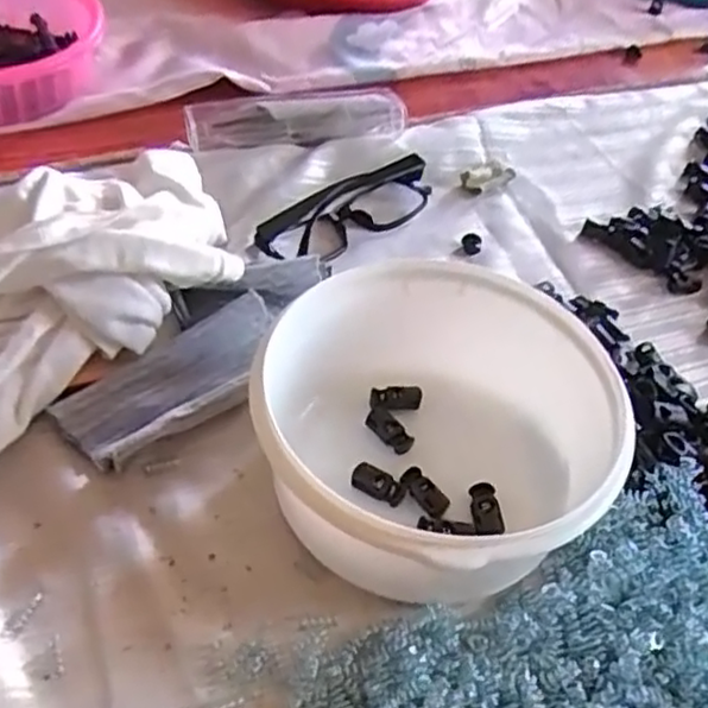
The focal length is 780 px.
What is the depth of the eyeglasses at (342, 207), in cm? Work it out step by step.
Edge pixels: (253, 246), (424, 160)
True size ≈ 12.3 cm
Apparent size = √((424 − 253)² + (246 − 160)²) = 191 px
Distance from the camera = focal length × true size ÷ apparent size = 780 × 12.3 ÷ 191 = 50.2 cm
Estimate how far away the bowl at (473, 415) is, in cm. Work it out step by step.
Edge pixels: (250, 417), (634, 417)
True size ≈ 17.7 cm
Apparent size = 634 − 250 = 384 px
Distance from the camera = focal length × true size ÷ apparent size = 780 × 17.7 ÷ 384 = 36.0 cm
